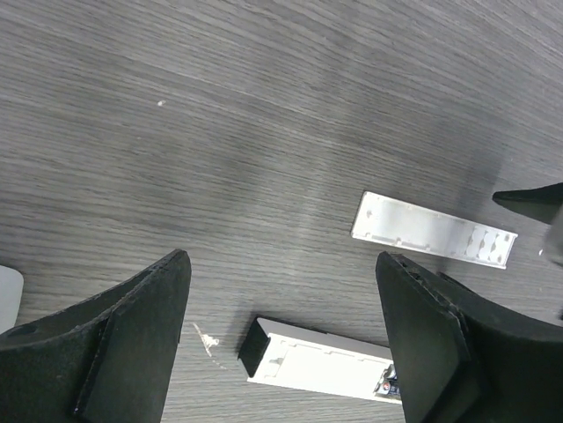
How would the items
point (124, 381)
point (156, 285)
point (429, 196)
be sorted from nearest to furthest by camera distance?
point (124, 381) < point (156, 285) < point (429, 196)

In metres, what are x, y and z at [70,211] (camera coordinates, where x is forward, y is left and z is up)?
(0.171, 0.093, 0.000)

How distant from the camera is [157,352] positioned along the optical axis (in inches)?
4.32

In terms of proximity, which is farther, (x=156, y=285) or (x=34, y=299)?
(x=34, y=299)

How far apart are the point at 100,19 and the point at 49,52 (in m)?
0.024

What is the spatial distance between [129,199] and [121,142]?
1.03 inches

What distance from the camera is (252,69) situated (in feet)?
0.608

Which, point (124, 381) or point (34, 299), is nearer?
point (124, 381)

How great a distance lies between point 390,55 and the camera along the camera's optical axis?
8.33 inches

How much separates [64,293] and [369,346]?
0.179m

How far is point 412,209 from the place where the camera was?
0.243 meters

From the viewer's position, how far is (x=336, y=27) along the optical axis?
196 millimetres

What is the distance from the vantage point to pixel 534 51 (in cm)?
25.2

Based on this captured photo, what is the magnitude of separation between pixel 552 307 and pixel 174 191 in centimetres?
34.9

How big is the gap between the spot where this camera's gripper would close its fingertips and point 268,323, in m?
0.077

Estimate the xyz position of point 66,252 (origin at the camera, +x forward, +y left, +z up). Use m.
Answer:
(0.174, 0.097, -0.018)

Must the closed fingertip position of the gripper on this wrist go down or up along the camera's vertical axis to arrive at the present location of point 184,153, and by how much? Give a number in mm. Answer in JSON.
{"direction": "up", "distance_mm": 46}

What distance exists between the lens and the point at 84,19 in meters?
0.156

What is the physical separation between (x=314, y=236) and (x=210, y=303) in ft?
0.226

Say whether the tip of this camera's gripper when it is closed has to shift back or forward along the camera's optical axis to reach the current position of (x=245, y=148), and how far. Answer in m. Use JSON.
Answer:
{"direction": "forward", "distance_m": 0.044}

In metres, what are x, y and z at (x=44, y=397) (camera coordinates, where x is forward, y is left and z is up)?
(0.061, 0.037, -0.029)

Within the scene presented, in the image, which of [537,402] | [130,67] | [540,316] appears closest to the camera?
[537,402]

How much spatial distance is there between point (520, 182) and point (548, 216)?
68mm

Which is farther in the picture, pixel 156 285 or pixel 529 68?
pixel 529 68

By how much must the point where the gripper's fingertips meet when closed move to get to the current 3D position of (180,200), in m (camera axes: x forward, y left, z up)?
(0.039, 0.052, 0.024)

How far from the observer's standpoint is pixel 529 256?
30.4cm

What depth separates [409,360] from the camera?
0.112 meters
